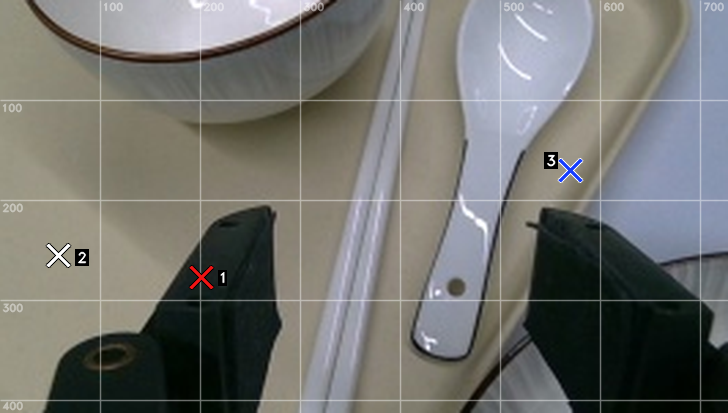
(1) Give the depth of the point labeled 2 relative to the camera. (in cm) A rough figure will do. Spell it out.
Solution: Twenty-four centimetres
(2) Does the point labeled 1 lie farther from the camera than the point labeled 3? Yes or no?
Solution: No
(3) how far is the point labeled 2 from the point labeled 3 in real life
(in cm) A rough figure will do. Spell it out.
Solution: Twenty-one centimetres
